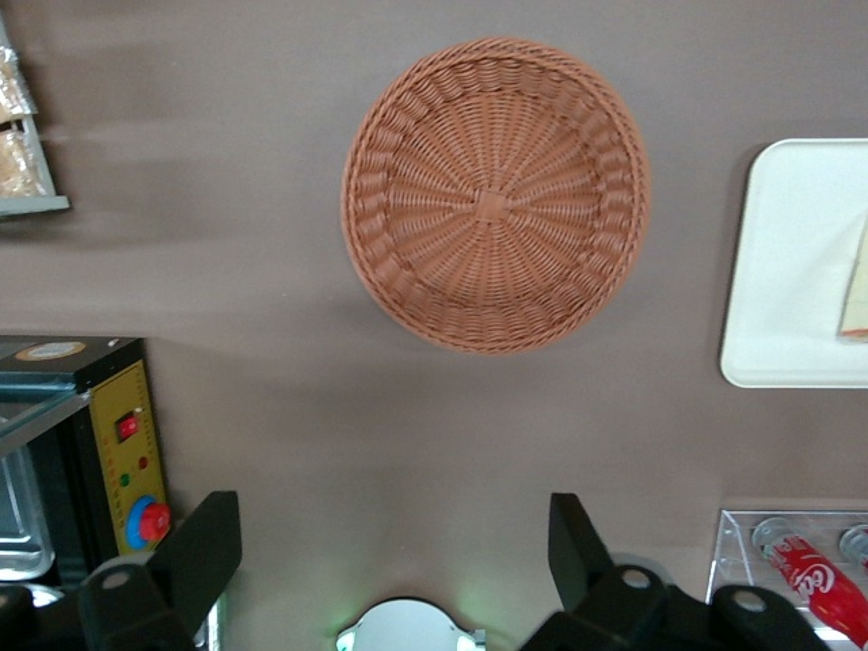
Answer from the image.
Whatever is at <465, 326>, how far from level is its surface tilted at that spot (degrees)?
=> 50 degrees
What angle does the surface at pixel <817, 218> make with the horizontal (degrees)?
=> 0 degrees
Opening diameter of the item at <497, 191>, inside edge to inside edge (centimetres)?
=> 27.5 cm
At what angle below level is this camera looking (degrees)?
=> 74 degrees
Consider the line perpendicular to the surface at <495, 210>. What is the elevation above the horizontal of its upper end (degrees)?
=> 89 degrees
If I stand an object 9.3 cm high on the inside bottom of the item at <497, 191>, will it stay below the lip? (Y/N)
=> N
